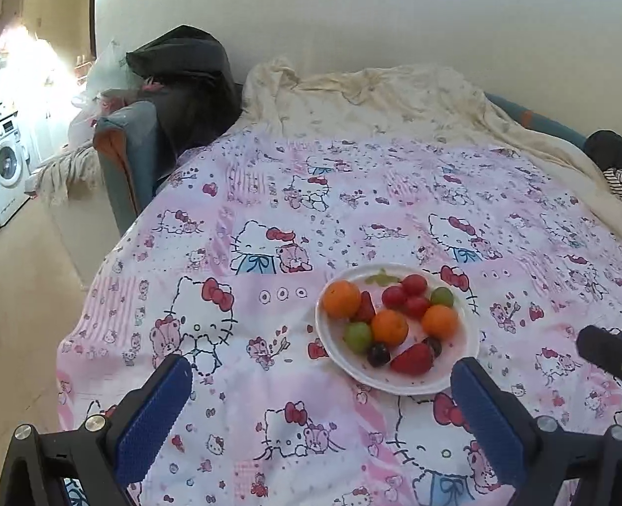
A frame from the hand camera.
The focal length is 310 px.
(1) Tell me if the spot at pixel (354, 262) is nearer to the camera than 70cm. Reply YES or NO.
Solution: YES
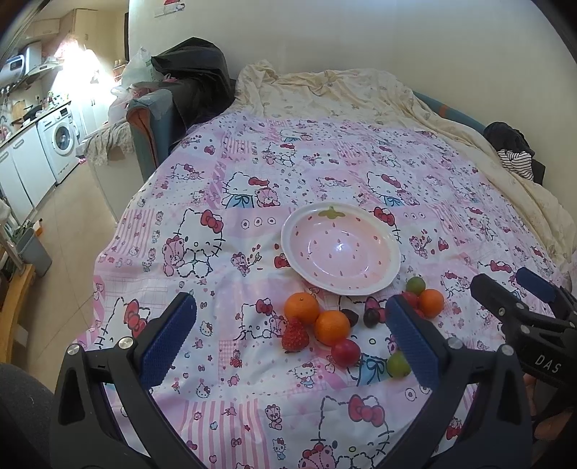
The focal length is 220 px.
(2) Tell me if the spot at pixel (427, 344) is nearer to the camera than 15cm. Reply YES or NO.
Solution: YES
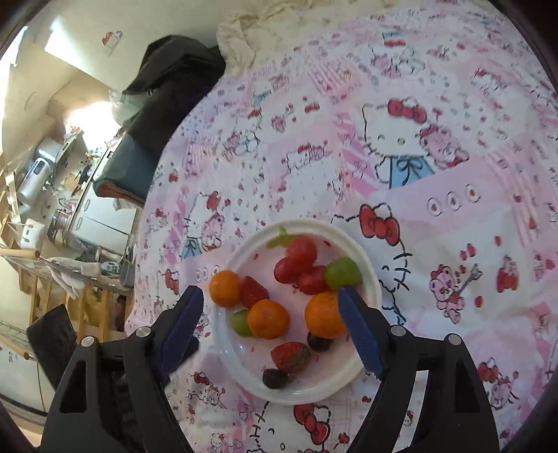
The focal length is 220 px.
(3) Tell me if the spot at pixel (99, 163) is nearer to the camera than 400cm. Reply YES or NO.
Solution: YES
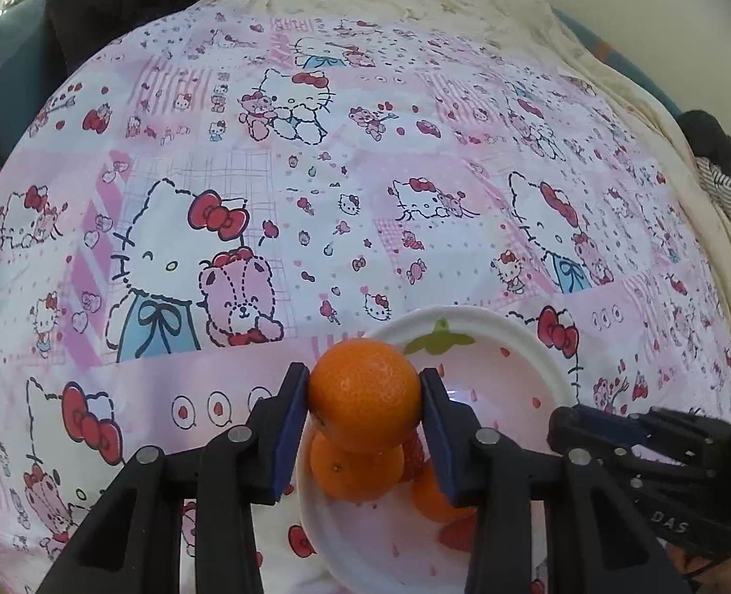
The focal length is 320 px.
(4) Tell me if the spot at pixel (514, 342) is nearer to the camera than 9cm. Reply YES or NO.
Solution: NO
